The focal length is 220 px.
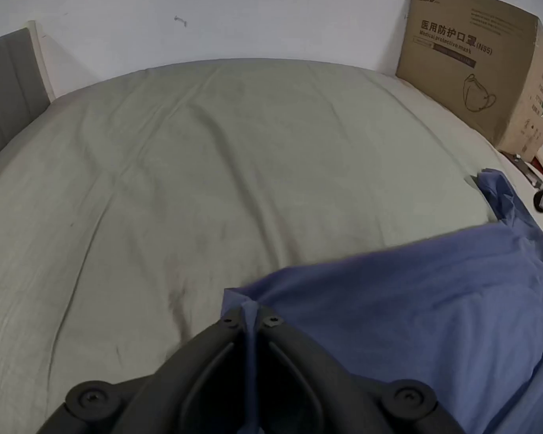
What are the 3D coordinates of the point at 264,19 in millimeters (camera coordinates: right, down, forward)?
(-6, -705, 598)

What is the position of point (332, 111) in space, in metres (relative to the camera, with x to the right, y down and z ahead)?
(0.109, -0.182, 0.357)

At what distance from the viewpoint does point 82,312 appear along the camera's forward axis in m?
0.114

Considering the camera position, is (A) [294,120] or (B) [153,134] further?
(A) [294,120]

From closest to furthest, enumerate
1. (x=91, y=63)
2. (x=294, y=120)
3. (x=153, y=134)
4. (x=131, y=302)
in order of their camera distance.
1. (x=131, y=302)
2. (x=153, y=134)
3. (x=294, y=120)
4. (x=91, y=63)

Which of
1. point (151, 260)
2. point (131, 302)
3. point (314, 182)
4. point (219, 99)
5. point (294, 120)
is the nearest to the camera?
point (131, 302)

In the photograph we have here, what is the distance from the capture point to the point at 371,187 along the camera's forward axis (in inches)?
8.97

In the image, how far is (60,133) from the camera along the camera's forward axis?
0.969ft

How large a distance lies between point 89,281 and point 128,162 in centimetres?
15.6

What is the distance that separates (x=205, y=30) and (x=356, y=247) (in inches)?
33.24

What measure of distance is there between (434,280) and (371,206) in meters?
0.092

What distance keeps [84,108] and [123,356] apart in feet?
1.889

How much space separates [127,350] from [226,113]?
1.075ft

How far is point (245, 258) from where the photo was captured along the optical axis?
160mm

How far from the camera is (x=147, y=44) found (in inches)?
21.97

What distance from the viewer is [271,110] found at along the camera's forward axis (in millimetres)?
337

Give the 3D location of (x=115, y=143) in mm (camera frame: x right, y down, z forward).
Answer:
(-220, -107, 257)

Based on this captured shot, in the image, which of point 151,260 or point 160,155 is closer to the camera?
point 151,260

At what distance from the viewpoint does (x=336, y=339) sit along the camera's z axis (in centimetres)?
12.7

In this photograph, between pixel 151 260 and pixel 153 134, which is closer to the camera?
pixel 151 260

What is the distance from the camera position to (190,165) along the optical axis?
0.228m

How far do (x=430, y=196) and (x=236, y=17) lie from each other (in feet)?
2.664

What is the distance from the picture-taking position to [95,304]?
0.121 m
